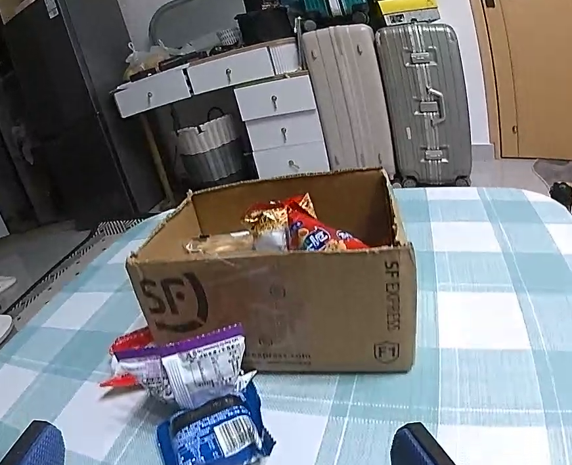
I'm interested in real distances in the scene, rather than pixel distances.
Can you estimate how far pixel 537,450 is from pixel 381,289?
15.5 cm.
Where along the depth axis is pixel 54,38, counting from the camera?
196.6 cm.
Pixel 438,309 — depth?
34.3 cm.
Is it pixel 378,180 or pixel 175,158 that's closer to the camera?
Pixel 378,180.
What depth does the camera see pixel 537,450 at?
20.0 cm.
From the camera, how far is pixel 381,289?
25.0 cm.
